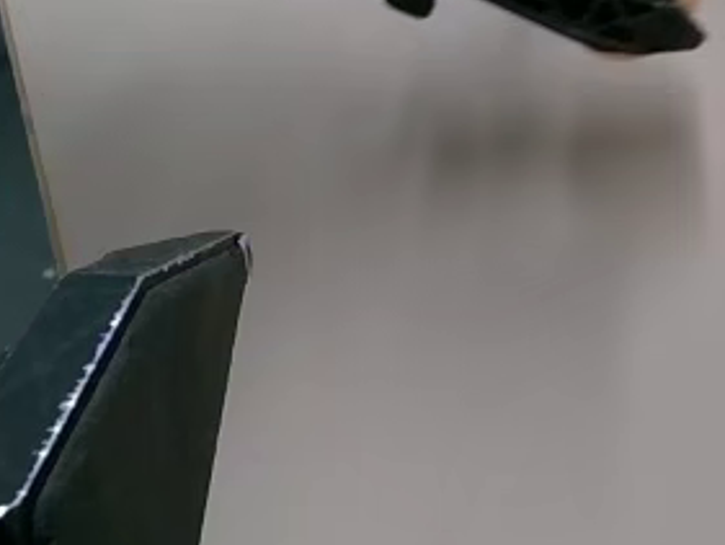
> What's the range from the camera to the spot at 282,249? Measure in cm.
27.8
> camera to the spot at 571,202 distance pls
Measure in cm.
28.6
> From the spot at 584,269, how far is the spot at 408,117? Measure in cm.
8.1
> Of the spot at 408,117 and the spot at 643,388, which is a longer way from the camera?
spot at 408,117
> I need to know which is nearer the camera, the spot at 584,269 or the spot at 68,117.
spot at 584,269
